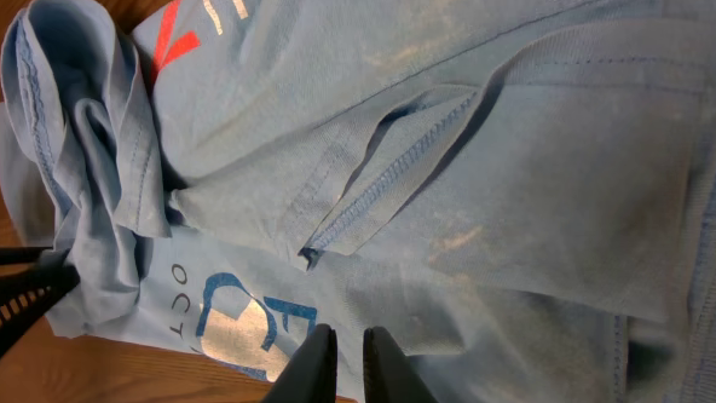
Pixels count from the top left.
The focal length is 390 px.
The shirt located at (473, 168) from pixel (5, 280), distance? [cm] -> 26.8 centimetres
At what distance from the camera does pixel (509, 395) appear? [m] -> 0.154 metres
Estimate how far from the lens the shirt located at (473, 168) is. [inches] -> 5.4 inches
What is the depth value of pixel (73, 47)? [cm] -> 21.0 centimetres
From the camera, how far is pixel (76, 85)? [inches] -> 8.5 inches
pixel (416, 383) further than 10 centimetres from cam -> no
